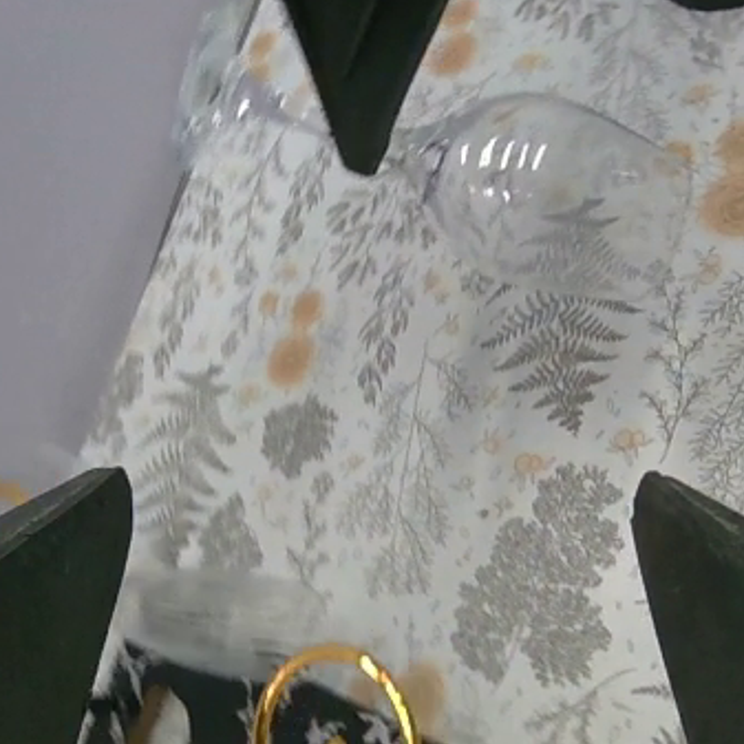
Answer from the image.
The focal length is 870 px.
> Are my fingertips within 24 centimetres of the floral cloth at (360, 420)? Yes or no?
No.
